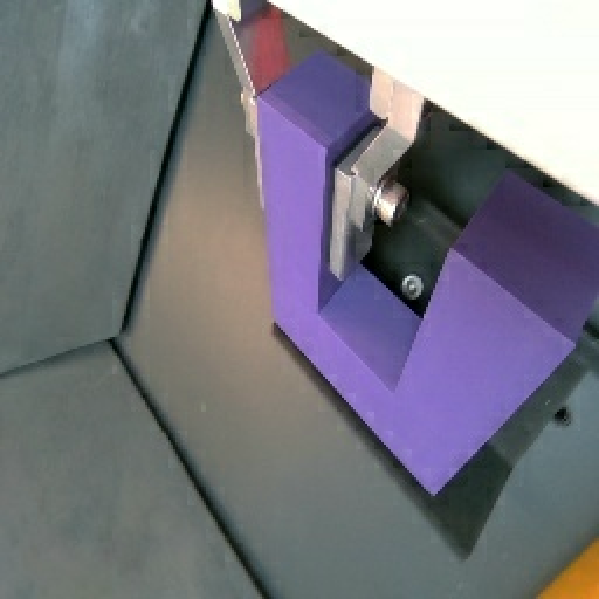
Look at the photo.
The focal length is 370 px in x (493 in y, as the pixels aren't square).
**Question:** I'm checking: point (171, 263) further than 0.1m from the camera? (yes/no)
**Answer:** Yes.

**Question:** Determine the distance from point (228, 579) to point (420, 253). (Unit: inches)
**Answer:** 8.7in.

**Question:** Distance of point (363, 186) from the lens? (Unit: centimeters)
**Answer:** 15.8cm.

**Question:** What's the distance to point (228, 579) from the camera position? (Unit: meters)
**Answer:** 0.266m.

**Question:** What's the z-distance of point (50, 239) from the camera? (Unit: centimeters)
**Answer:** 29.2cm.

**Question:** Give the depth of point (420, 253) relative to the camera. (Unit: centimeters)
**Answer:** 18.1cm.

